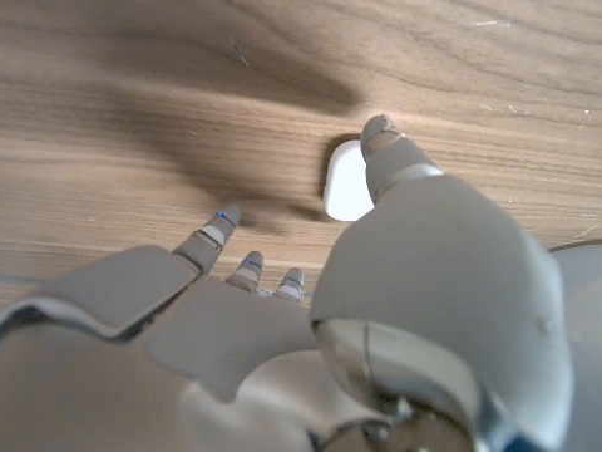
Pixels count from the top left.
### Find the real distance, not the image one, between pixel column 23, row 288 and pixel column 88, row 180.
roughly 272 millimeters

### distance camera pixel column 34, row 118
Its depth is about 154 millimeters.

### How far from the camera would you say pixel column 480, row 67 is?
133 millimeters or so.

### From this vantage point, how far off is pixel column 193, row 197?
Roughly 208 millimeters.

